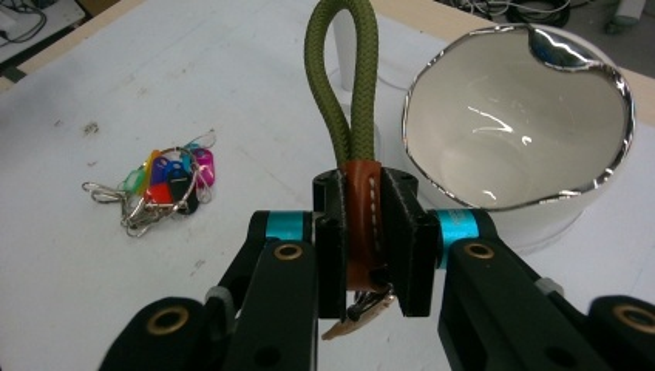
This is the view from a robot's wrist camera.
Q: What distance separates point (91,129) from the camera? No need to be exact.
A: The depth is 39 cm.
Q: ok so point (417,173) and point (454,152), which one is further away from the camera in this shot
A: Point (454,152) is the more distant one.
Q: Less than 15 cm between the lens and the bowl @ (516,130)?
A: No
Q: Can you tell how far point (495,170) is from the camera? No need to be exact.
A: I'd estimate 27 cm.
Q: Point (450,152) — depth? No need to be exact.
A: It's 28 cm away.
Q: Pick the farther one: point (209,138) or point (439,90).
A: It would be point (209,138).
